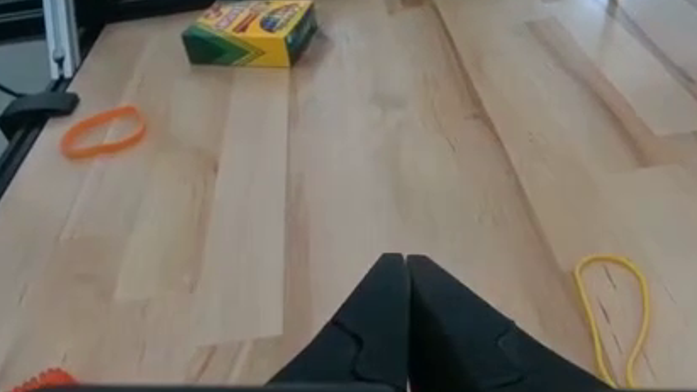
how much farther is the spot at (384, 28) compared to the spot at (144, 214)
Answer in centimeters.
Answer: ~14.6 centimeters
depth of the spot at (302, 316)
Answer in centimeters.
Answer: ~27.0 centimeters
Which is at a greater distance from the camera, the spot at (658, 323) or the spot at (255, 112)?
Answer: the spot at (255, 112)
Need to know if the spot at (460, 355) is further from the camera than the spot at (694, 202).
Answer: no
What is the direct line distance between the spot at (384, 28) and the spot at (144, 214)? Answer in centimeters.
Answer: ~26.9 centimeters
